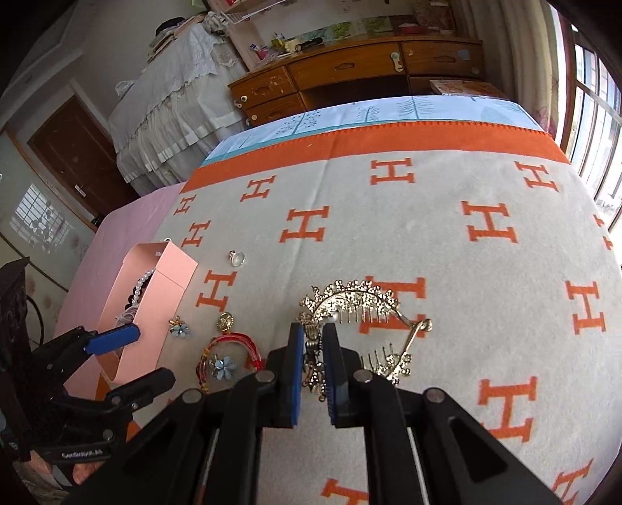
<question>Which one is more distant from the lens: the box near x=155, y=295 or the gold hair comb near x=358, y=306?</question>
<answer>box</answer>
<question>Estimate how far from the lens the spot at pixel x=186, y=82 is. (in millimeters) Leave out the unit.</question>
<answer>868</answer>
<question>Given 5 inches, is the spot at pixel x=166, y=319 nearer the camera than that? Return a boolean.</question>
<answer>false</answer>
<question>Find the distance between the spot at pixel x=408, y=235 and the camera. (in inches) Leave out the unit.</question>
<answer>7.1</answer>
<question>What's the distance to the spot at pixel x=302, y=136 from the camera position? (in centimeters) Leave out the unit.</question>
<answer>34.5</answer>
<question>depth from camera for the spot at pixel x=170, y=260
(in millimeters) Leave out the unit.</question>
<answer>229</answer>
